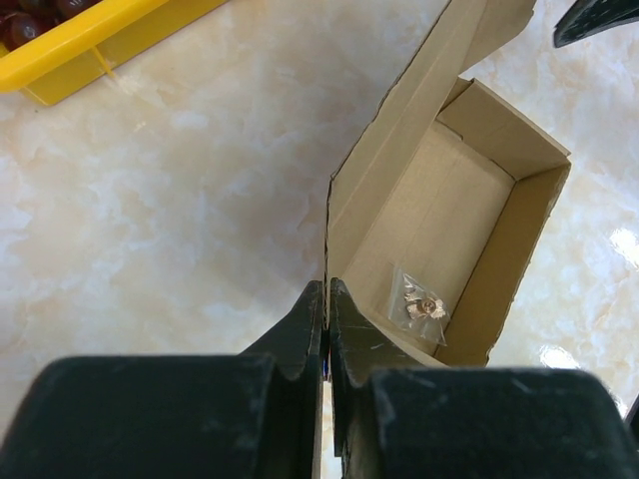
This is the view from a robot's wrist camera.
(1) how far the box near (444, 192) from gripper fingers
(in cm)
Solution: Distance is 19.2 cm.
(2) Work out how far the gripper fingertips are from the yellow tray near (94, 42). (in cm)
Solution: My estimate: 19.6 cm.
